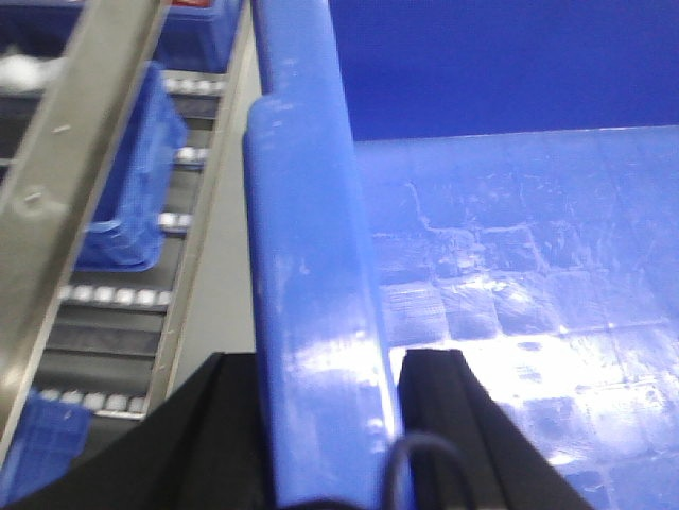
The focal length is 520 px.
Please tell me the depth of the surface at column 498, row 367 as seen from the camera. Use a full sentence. The distance between the lens and the surface at column 498, row 367 is 273 mm.
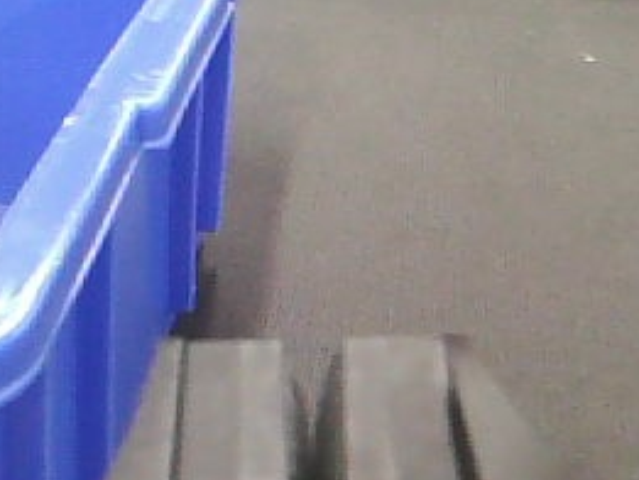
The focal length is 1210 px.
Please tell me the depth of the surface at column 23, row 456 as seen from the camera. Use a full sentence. The distance between the lens and the surface at column 23, row 456 is 292 mm.
